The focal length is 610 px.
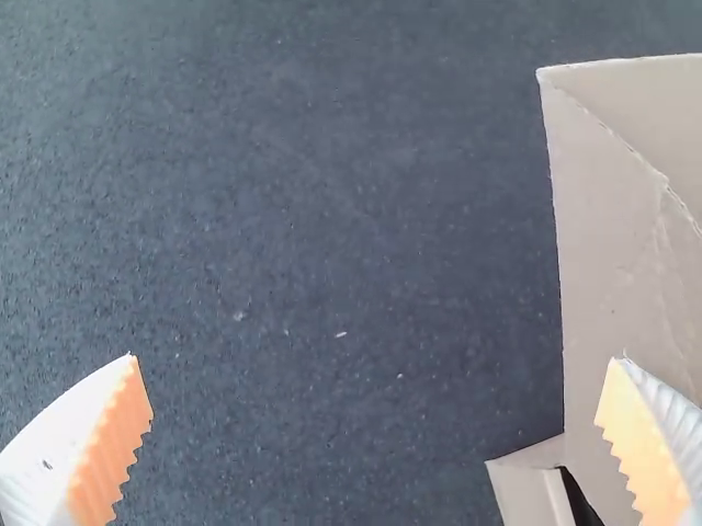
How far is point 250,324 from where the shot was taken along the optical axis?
0.281 meters

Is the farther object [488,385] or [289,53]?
[289,53]

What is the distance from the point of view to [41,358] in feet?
0.874

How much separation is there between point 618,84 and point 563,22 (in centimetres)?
25.6

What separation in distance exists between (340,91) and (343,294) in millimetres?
114

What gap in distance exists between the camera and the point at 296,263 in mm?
291

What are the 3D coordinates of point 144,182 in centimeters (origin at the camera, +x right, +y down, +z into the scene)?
(-12.4, -4.9, 29.7)

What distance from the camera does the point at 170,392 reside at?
10.57 inches

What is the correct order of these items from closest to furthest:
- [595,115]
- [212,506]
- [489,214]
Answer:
1. [595,115]
2. [212,506]
3. [489,214]

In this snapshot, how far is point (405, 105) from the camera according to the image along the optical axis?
320 millimetres

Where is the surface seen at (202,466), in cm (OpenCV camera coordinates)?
(-8.2, 9.0, 26.0)

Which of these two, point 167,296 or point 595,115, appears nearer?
point 595,115

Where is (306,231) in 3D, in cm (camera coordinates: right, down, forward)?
(-3.5, -2.1, 29.5)

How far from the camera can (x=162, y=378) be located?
0.270 meters

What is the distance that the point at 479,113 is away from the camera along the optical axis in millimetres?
322

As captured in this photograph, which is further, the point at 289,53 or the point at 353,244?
the point at 289,53

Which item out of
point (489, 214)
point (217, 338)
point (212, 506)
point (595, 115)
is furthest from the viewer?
point (489, 214)

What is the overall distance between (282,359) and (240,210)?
78mm

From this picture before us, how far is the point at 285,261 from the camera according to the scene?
0.290 m

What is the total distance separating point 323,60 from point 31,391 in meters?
0.245

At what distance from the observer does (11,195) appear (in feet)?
0.951

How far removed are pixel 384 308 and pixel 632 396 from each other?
7.22 inches

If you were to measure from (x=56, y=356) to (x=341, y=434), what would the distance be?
0.498 ft
